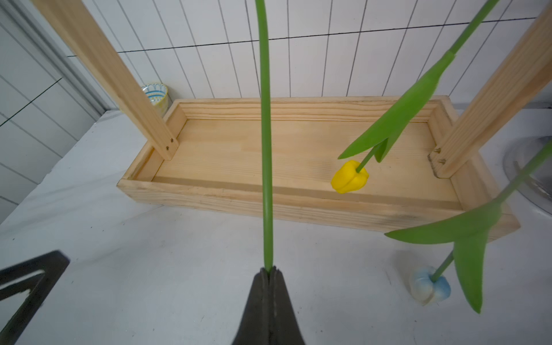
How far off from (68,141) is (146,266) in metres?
0.501

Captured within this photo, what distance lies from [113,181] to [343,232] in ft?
1.556

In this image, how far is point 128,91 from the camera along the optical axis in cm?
31.6

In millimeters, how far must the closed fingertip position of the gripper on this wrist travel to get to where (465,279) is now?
195

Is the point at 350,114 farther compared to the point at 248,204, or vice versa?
the point at 350,114

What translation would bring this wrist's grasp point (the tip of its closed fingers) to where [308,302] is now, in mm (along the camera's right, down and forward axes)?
(53, 107, 155)

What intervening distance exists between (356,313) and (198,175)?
1.085 ft

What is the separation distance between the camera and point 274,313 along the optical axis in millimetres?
68

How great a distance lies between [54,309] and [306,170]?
1.458ft

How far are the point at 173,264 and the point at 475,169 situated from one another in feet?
1.512

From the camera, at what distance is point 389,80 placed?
1.388 ft

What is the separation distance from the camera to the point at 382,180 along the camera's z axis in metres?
0.327

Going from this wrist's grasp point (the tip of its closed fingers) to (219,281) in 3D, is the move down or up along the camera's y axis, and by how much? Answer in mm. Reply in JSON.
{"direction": "down", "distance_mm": 97}

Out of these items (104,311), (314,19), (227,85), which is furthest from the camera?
(227,85)

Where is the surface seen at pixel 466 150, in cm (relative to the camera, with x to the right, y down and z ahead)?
(27.6, -2.9, 26.7)

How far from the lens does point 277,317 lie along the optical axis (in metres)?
0.066

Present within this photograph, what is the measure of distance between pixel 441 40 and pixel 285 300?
0.501m

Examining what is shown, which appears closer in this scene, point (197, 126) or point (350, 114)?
point (350, 114)

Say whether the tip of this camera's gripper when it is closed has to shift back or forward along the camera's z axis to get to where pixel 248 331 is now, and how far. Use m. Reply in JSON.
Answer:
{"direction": "back", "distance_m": 0.034}

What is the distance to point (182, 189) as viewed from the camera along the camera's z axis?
315 mm

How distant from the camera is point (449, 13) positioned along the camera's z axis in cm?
32.6

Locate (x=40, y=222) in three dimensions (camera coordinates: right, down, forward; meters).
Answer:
(-0.456, 0.093, 0.385)

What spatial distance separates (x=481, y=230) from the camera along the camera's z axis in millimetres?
161

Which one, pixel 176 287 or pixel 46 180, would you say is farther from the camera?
pixel 46 180

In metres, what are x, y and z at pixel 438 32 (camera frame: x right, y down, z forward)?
(0.308, -0.237, 0.348)

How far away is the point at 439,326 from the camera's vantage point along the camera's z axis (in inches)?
8.71

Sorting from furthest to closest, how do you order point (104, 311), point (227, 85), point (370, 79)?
point (227, 85), point (370, 79), point (104, 311)
